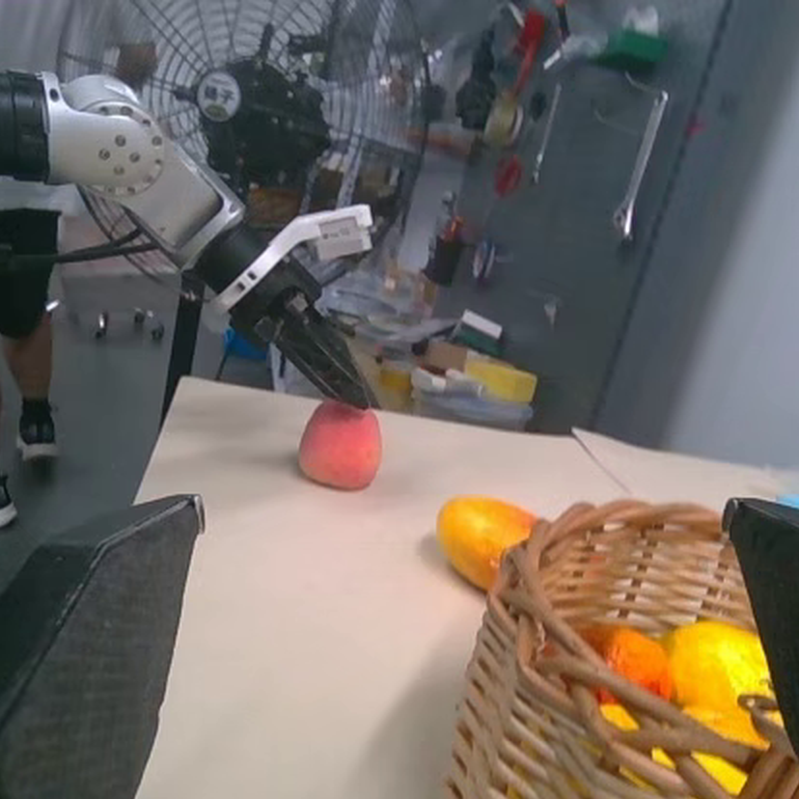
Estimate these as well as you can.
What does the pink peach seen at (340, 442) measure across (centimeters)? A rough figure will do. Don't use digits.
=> Five centimetres.
